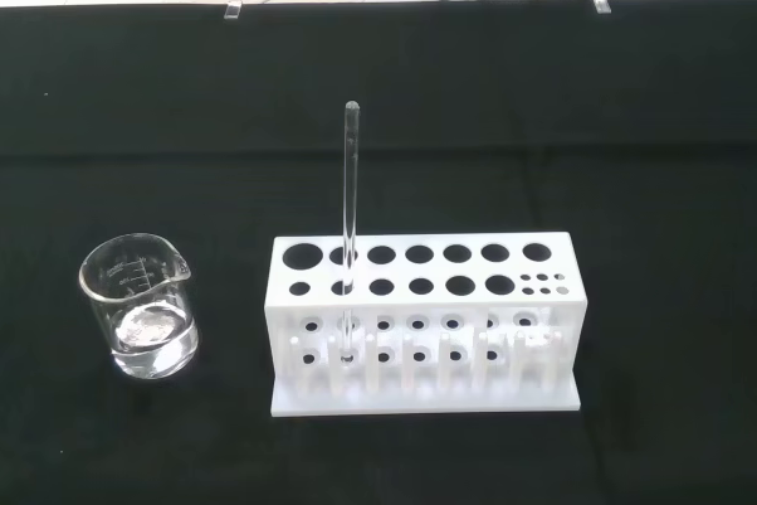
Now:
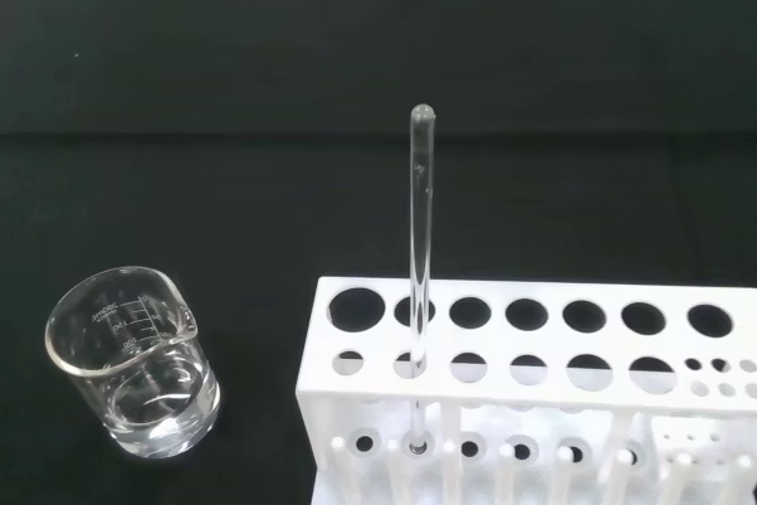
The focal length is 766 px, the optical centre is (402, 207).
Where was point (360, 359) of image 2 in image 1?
[308, 286]
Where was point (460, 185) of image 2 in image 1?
[371, 185]
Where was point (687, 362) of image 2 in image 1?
[521, 276]
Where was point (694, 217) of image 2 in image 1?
[539, 202]
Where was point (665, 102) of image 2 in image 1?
[520, 124]
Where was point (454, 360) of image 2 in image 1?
[372, 284]
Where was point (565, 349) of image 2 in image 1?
[445, 273]
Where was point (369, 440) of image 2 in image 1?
[312, 357]
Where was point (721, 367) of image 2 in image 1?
[542, 278]
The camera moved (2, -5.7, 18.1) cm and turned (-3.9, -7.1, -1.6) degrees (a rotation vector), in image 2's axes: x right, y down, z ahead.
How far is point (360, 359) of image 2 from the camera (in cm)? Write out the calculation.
Match in image 1: (308, 286)
Lens distortion: small
With the camera's turn undone = (308, 286) rotated by (3.9, 7.1, 1.6) degrees = (402, 232)
Shift in y = 232 - 359 = -127 px
Pixels from centre = 232 - 207 = 25 px
Depth = (focal length × move down - pixels from centre × move ahead) / shift = (766 × (-5.7) - 25 × 18.1) / (-127) = (-4366.2 - 452.5) / (-127) = -4818.7 / (-127) = 37.9 cm
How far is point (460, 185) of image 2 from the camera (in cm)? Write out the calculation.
Match in image 1: (371, 185)
Lens distortion: small
With the camera's turn undone = (371, 185) rotated by (3.9, 7.1, 1.6) degrees = (468, 133)
Shift in y = 133 - 185 = -52 px
Pixels from centre = 133 - 207 = -74 px
Depth = (focal length × move down - pixels from centre × move ahead) / shift = (766 × (-5.7) - (-74) × 18.1) / (-52) = (-4366.2 - (-1339.4)) / (-52) = -3026.8 / (-52) = 58.2 cm
